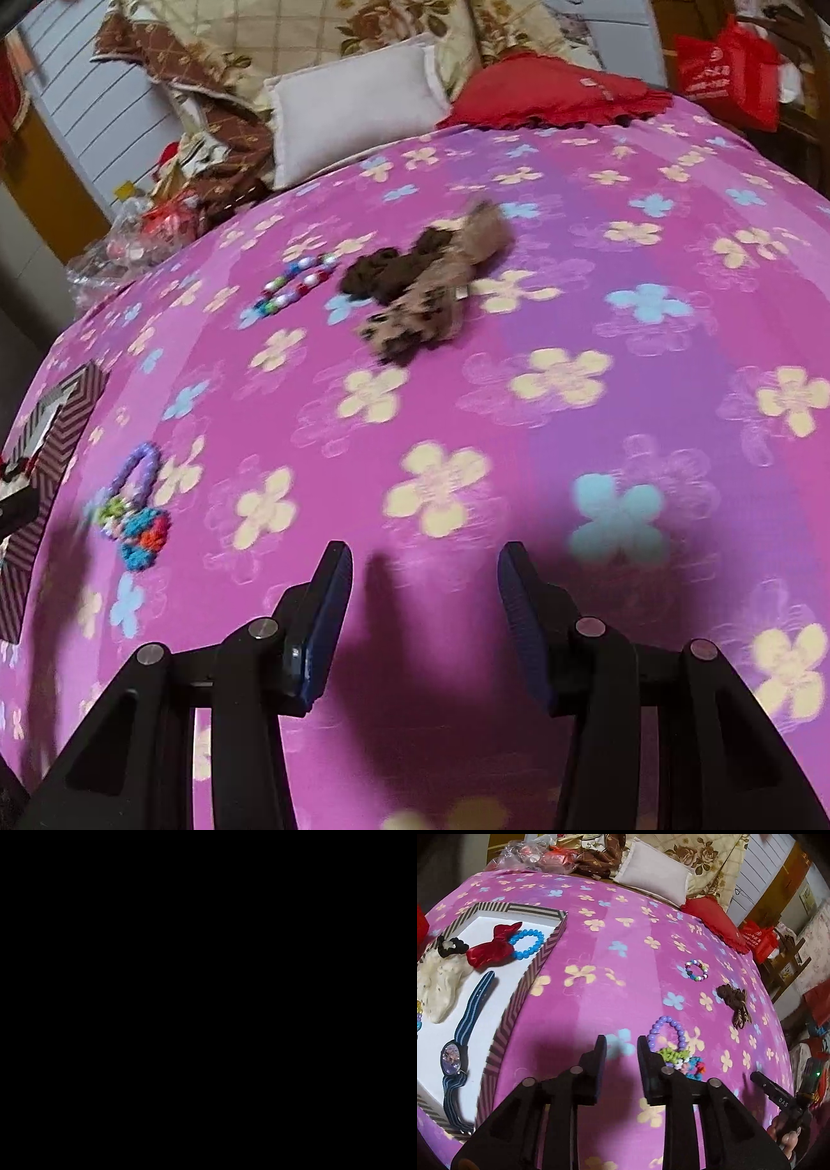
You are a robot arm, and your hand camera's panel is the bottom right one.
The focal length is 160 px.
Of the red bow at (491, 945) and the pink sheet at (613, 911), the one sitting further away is the pink sheet.
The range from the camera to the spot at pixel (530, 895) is 29.1 cm.
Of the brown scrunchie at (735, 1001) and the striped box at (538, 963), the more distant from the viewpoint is the brown scrunchie.
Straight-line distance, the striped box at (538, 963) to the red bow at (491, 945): 8.8 cm.
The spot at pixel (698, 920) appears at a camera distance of 55.8 cm.
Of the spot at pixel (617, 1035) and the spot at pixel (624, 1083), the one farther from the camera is the spot at pixel (617, 1035).
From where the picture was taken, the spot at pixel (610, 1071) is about 15.8 cm away.
